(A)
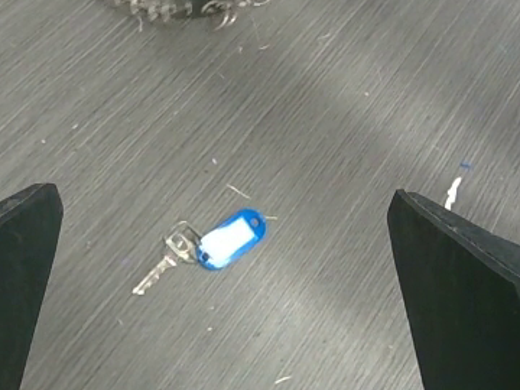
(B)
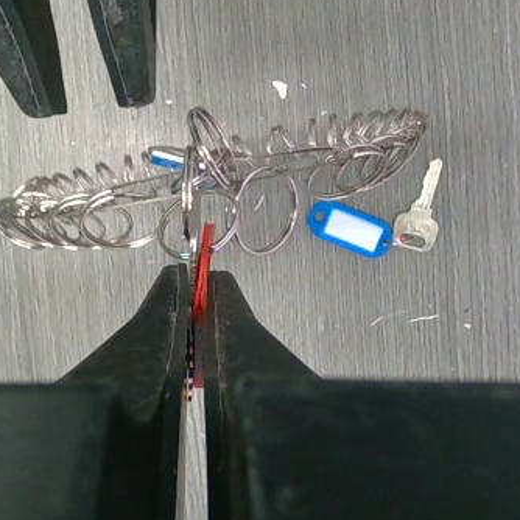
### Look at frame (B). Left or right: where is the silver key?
right

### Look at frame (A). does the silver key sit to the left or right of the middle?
left

